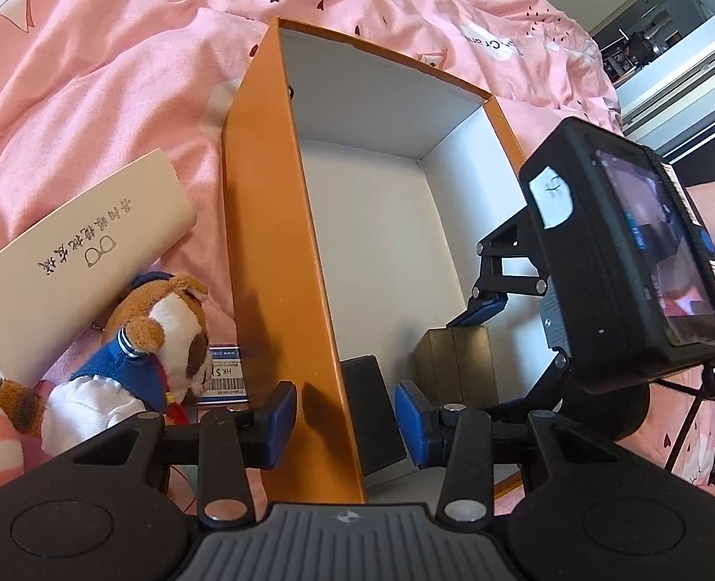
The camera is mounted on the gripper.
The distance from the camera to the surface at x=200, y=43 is 0.258 m.
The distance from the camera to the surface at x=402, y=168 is 0.380 m.
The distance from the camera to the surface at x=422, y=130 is 0.351 m.
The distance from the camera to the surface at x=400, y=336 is 0.305 m.
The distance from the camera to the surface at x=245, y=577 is 0.045 m.
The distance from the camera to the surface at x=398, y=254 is 0.336 m.
